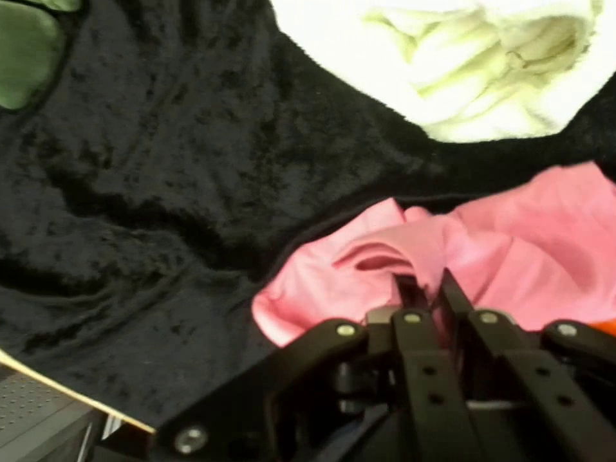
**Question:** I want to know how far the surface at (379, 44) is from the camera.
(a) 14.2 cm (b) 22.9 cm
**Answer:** (b) 22.9 cm

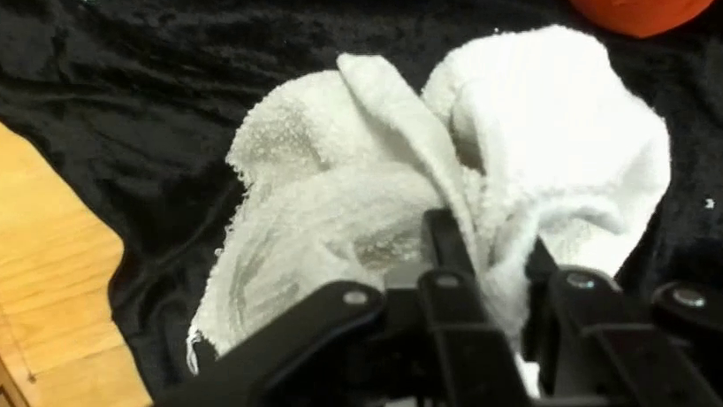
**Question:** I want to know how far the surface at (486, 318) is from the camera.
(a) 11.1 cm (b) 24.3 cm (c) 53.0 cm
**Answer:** (a) 11.1 cm

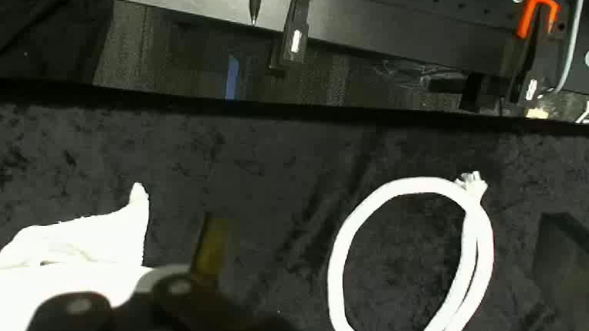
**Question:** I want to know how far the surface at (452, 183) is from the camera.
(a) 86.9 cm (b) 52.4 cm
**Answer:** (b) 52.4 cm

